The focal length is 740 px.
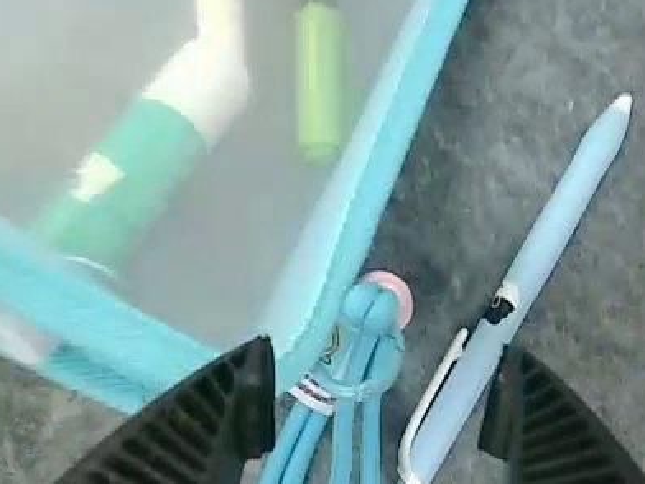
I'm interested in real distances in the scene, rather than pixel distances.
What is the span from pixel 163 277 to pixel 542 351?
11.5cm

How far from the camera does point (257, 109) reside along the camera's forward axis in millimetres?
222

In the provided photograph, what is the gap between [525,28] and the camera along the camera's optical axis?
232 millimetres

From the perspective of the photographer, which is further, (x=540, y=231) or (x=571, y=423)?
(x=540, y=231)

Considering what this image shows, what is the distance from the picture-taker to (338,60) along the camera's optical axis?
0.747 ft

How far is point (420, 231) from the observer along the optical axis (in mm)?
225

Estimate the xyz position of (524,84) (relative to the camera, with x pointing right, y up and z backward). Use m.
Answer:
(0.063, 0.049, -0.230)

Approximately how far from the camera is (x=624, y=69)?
0.23 metres

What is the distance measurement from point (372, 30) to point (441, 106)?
3.2cm

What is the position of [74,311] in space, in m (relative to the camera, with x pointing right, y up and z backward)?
(-0.053, -0.015, -0.160)

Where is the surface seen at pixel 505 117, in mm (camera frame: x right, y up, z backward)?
(57, 39, -229)

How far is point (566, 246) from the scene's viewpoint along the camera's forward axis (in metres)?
0.23

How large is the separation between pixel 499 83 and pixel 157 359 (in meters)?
0.14

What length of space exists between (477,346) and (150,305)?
9.6 centimetres

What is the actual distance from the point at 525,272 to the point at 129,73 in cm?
13.0

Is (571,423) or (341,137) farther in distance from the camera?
(341,137)

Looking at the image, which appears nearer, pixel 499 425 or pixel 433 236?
pixel 499 425

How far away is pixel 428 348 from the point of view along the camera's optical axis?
0.22 metres

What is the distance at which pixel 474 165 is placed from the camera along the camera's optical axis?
8.95 inches

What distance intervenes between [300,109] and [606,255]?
10.4 centimetres

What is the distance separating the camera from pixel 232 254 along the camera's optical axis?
0.706 feet
